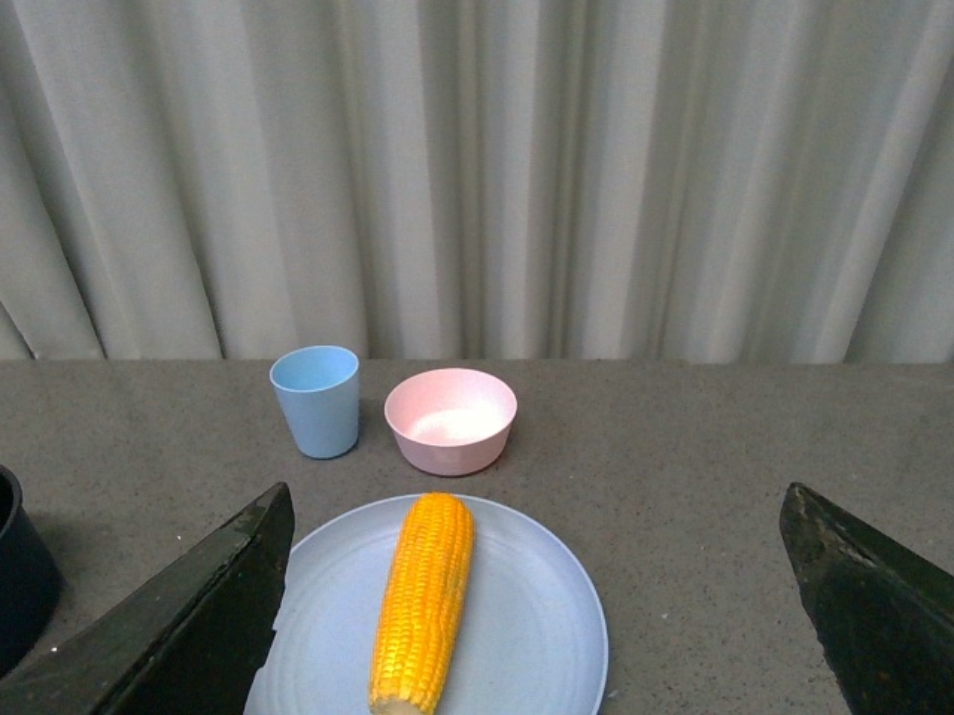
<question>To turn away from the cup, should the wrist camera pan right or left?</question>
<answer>right</answer>
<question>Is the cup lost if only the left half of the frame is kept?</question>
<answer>no</answer>
